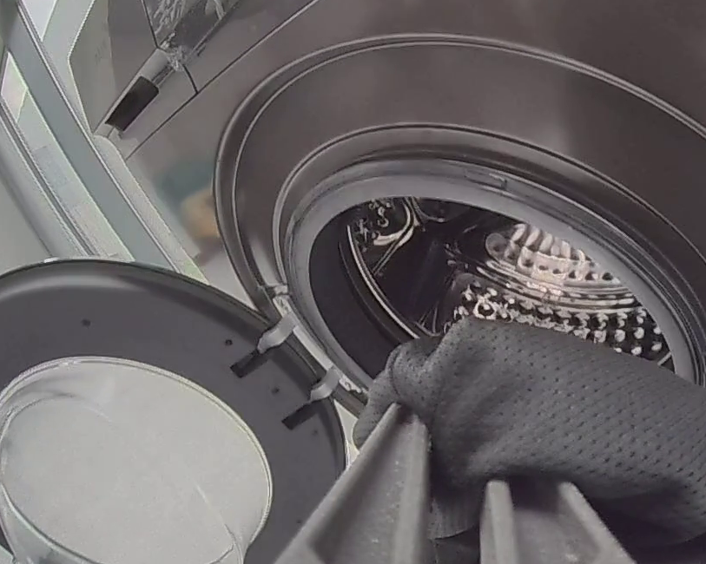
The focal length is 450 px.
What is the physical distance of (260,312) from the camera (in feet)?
1.533

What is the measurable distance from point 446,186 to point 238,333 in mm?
271

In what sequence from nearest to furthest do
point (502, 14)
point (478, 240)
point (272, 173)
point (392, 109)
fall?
point (502, 14)
point (392, 109)
point (272, 173)
point (478, 240)

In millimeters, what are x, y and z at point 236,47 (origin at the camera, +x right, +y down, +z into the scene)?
(-72, -130, 235)

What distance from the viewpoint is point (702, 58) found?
0.370 ft

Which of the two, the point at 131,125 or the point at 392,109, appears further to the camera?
the point at 131,125

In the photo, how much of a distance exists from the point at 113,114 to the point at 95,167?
8.176 feet

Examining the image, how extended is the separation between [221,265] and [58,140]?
8.344 ft

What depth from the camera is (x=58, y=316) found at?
386mm

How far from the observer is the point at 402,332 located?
1.601ft

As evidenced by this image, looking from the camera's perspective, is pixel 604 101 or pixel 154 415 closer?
pixel 604 101

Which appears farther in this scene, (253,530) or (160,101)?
(253,530)

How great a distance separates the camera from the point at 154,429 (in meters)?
0.397

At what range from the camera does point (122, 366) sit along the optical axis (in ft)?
1.358

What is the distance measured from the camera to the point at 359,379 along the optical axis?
0.458 meters

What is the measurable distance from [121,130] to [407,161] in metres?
0.310

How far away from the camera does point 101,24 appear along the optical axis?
30.8 centimetres

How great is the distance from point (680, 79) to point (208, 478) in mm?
464

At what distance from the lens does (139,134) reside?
0.377 metres

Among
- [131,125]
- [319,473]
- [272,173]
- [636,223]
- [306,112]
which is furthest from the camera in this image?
[319,473]

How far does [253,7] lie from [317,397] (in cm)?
37.0

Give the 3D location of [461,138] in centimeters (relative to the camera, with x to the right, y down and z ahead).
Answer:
(5.2, -6.9, 20.7)

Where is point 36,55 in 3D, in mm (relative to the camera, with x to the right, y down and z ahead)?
(-1853, -1130, 2102)
